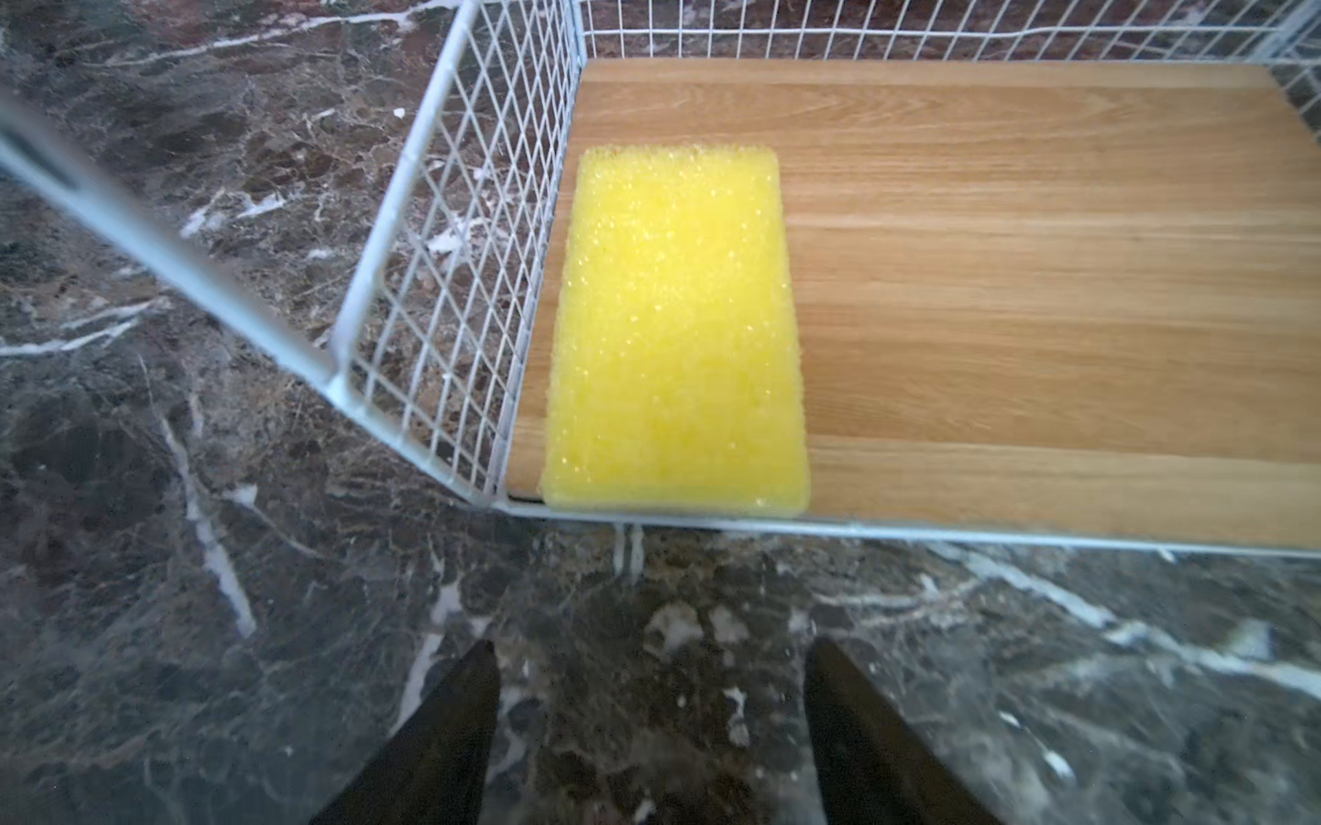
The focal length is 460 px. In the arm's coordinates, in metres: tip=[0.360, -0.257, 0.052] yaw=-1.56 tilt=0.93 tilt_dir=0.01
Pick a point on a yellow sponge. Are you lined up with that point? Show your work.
Yellow sponge: pixel (680, 328)
Where the gripper would land if lowered straight down: (649, 657)
Offset right in the image ≈ 0.009 m
Offset up in the image ≈ 0.079 m
Image right, in the arm's axes = (cos(yaw), sin(yaw)) = (cos(-1.56), sin(-1.56)) = (0.011, -1.000)
Image up, in the arm's axes = (-sin(yaw), cos(yaw)) = (1.000, 0.011)
Move = offset right × image right + offset up × image up = 0.009 × (0.011, -1.000) + 0.079 × (1.000, 0.011) = (0.079, -0.008) m
New position = tip + move = (0.360, -0.257) + (0.079, -0.008) = (0.439, -0.265) m
Length of the move = √(0.079² + (-0.008)²) = 0.079 m
Lined up (within 0.02 m)? 0.079 ≥ 0.02, so no
